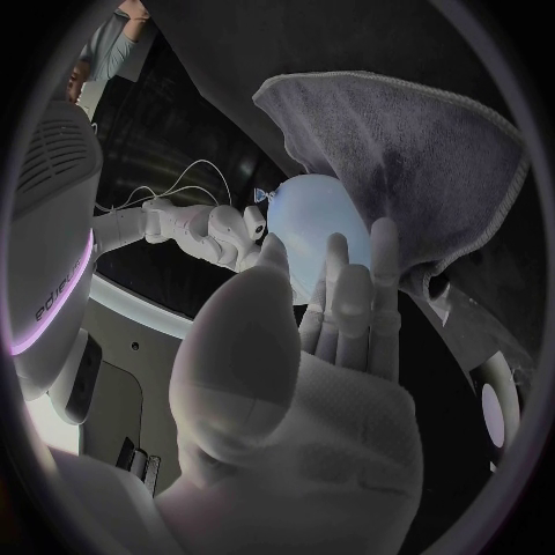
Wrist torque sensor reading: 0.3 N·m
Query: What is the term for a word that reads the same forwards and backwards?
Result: A palindrome
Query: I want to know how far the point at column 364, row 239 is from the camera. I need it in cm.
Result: 14.9
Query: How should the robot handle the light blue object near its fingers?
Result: It should hold the object gently and keep it away from sharp edges so that it does not burst.
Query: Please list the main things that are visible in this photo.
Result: Robotic hands, a balloon, a grey cloth, white cables
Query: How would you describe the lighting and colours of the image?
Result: The image is dimly lit with dark surroundings and muted colours.
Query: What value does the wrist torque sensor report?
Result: The wrist torque sensor reports 0.3 N·m.
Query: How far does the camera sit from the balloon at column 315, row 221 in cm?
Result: 16.4
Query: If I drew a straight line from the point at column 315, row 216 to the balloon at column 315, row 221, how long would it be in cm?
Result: 0.4
